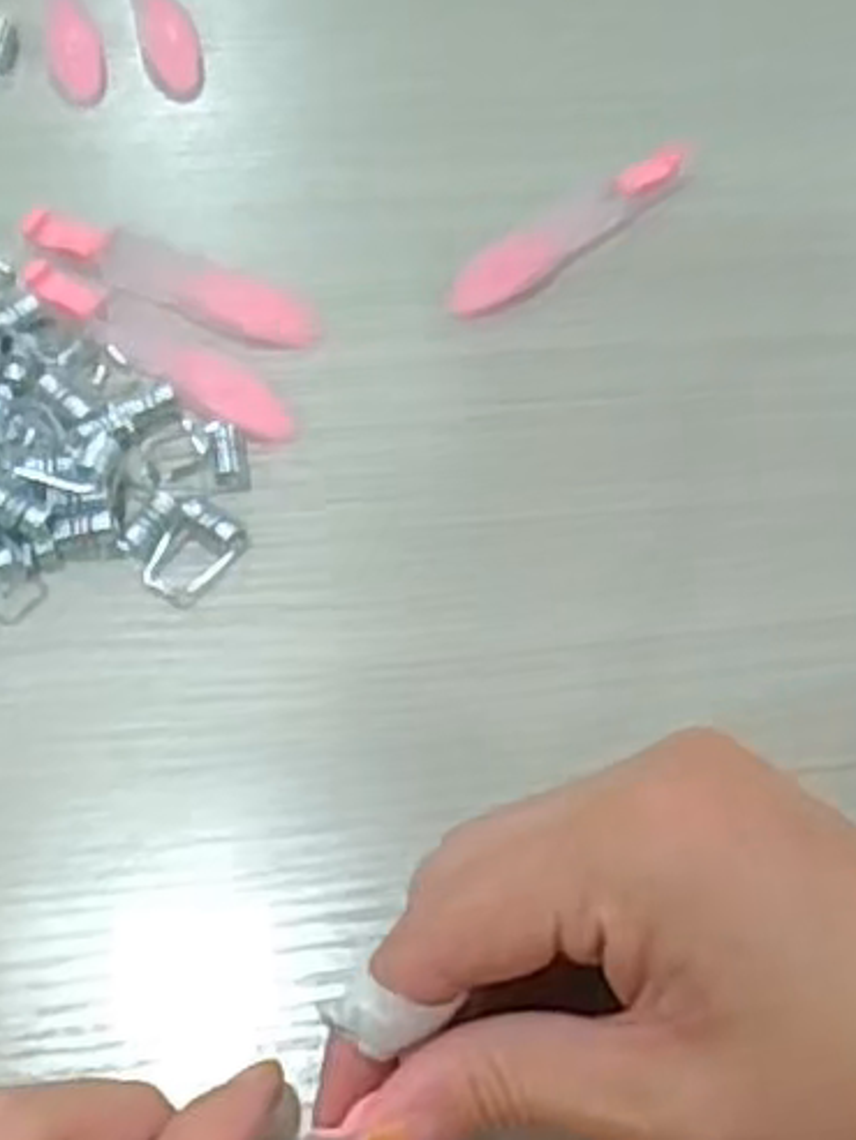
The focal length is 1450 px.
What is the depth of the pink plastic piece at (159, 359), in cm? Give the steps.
Endpoints: (22, 269), (293, 434)
True span ≈ 7.6 cm
Apparent span = sqrt((293 - 22)^2 + (434 - 269)^2) = 317 px
Distance from the camera = focal length * true span / apparent span = 1450 * 7.6 / 317 = 34.8 cm
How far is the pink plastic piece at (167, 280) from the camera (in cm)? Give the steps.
Endpoints: (22, 222), (315, 335)
True span ≈ 7.7 cm
Apparent span = sqrt((315 - 22)^2 + (335 - 222)^2) = 314 px
Distance from the camera = focal length * true span / apparent span = 1450 * 7.7 / 314 = 35.6 cm
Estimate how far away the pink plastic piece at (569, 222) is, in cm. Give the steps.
Endpoints: (448, 304), (684, 170)
True span ≈ 7.0 cm
Apparent span = sqrt((684 - 448)^2 + (304 - 170)^2) = 271 px
Distance from the camera = focal length * true span / apparent span = 1450 * 7.0 / 271 = 37.5 cm
